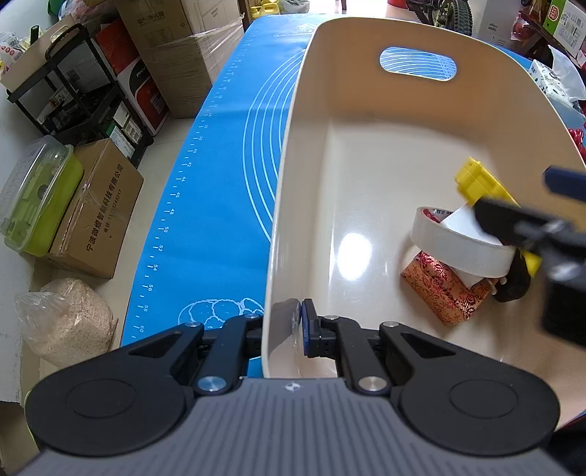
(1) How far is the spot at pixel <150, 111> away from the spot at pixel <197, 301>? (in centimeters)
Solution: 99.8 centimeters
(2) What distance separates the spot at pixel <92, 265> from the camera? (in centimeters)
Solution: 63.2 centimeters
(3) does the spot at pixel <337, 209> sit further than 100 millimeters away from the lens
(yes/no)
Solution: yes
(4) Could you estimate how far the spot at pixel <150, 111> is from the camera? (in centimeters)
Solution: 88.1 centimeters
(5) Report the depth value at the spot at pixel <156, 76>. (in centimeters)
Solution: 77.3 centimeters
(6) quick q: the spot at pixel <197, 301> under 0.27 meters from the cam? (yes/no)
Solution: yes
